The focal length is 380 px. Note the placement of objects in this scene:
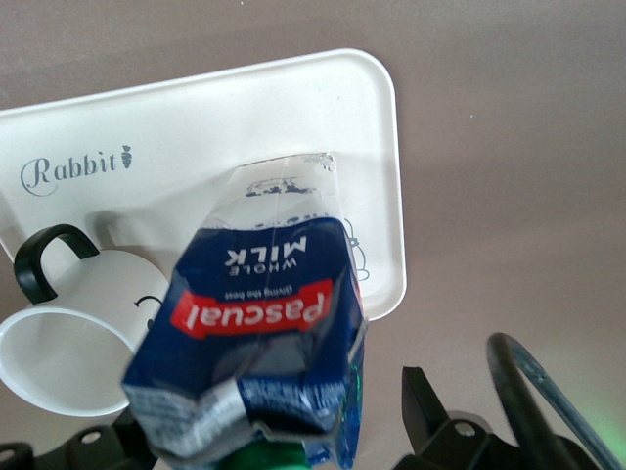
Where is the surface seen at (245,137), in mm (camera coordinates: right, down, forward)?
(-50, -70, 268)

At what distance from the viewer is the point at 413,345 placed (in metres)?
0.37

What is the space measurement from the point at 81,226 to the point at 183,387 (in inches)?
9.94

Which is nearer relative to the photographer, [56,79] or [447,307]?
[56,79]

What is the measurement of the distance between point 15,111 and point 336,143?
22.0cm

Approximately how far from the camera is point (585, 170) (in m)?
0.30

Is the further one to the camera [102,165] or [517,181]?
[517,181]

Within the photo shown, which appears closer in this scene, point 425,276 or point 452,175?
point 452,175

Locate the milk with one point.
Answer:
(264, 333)

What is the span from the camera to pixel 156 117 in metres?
0.26

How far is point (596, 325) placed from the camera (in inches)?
14.52

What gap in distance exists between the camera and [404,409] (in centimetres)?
14.7

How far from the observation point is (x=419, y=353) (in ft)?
1.22

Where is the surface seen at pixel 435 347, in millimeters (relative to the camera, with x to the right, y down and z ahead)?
(118, 108, 370)

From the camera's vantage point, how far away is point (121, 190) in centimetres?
28.1

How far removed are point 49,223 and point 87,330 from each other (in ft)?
0.29

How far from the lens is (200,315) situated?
113 mm

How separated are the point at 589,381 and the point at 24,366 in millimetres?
519
